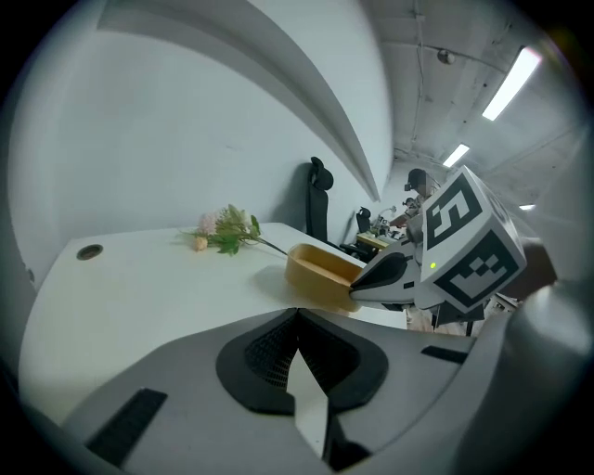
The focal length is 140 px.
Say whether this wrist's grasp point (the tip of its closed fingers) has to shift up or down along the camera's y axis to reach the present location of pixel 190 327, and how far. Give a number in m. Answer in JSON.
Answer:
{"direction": "down", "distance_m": 0.059}

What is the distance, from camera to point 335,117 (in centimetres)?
73.3

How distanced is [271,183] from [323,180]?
1.207 feet

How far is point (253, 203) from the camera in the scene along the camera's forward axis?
25.35 inches

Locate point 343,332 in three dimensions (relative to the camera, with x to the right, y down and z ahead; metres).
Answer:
(0.027, 0.053, 0.068)

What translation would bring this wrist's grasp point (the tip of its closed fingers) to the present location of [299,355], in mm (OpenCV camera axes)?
(-3, 98, 39)

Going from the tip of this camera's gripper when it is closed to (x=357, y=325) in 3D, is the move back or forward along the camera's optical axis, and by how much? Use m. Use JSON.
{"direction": "back", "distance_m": 0.036}

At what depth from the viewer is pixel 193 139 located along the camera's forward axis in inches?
13.11

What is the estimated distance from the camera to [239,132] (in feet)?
1.452

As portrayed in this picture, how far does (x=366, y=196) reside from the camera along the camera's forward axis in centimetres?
260.8

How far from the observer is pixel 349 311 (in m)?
0.216

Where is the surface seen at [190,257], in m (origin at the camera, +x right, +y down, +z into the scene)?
(-0.225, 0.041, 0.259)

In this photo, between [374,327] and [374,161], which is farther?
[374,161]

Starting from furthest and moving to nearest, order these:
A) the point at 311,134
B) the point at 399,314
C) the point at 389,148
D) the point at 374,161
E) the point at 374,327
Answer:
the point at 389,148
the point at 374,161
the point at 311,134
the point at 399,314
the point at 374,327

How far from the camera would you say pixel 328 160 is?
3.349 ft

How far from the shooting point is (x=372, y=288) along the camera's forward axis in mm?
157

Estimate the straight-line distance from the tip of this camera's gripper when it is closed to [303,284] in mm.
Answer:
120

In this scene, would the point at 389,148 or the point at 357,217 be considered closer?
the point at 357,217

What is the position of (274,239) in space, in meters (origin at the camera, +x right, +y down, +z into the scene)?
(-0.075, 0.005, 0.489)

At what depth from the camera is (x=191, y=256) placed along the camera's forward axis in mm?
263

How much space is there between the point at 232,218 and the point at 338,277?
1.052 feet

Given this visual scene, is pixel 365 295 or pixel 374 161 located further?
pixel 374 161

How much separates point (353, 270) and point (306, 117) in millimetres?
860

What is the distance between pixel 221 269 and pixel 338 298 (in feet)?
0.743

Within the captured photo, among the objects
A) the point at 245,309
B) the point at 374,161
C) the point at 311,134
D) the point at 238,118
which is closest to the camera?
the point at 245,309

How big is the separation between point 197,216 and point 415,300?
605 mm

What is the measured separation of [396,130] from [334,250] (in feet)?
12.991
